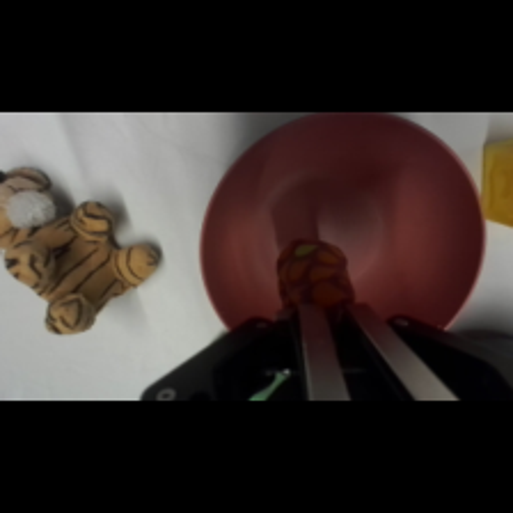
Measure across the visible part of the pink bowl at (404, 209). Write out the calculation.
Actual size ≈ 16.7 cm
Edges: (204, 221), (482, 221)
Size in the image = 482 - 204 = 278 px
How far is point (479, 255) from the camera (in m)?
0.170
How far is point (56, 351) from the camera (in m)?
0.291
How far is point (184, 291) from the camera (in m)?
0.257
